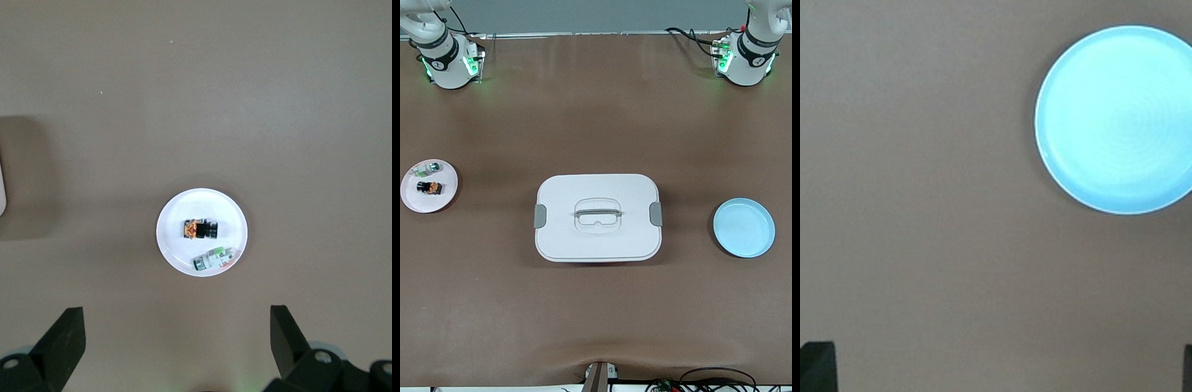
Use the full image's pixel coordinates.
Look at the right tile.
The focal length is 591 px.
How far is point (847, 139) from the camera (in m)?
0.60
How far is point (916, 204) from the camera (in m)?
0.61
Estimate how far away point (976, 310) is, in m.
0.63
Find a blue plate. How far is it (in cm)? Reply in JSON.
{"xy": [1130, 122], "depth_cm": 59.3}
